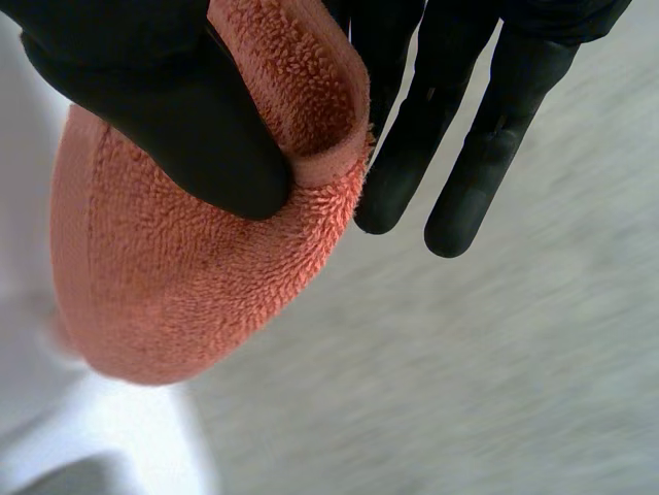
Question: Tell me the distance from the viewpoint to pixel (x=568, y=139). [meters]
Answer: about 0.525 meters

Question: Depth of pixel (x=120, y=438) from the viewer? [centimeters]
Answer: about 42.7 centimeters

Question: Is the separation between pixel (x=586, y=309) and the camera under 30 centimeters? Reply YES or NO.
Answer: NO

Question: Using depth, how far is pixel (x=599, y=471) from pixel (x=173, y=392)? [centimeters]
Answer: about 58.1 centimeters

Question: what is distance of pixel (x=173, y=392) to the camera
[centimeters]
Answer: about 55.3 centimeters

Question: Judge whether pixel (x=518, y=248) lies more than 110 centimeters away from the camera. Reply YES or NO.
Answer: NO

